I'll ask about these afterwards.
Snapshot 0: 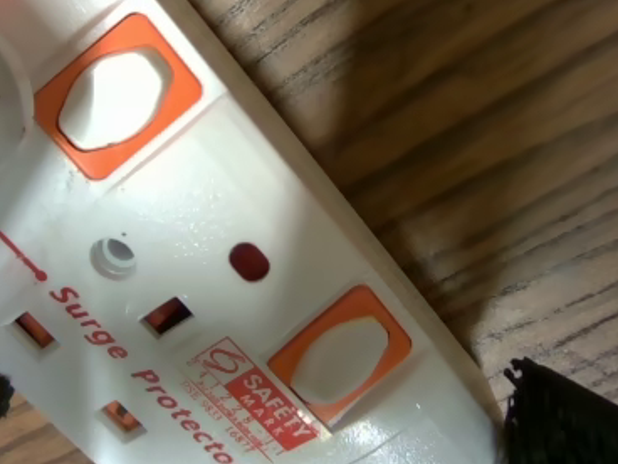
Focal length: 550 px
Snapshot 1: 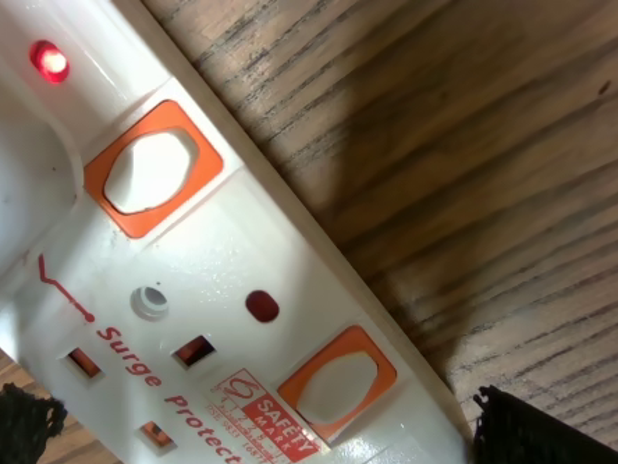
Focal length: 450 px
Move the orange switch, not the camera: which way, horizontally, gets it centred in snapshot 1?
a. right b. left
a.
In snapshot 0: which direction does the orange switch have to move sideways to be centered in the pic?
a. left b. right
b.
